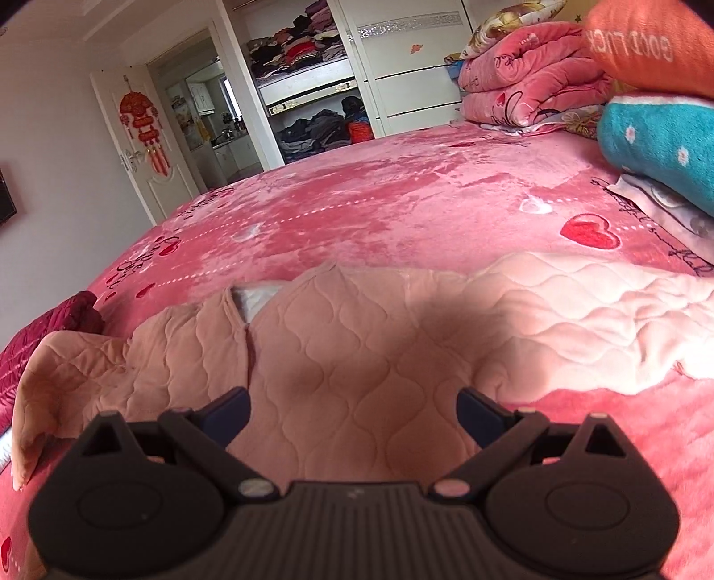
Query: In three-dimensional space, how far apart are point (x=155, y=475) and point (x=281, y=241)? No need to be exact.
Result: 52 centimeters
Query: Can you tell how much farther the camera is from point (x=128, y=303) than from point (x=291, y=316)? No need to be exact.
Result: 27 centimeters
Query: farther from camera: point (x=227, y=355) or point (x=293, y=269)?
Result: point (x=293, y=269)
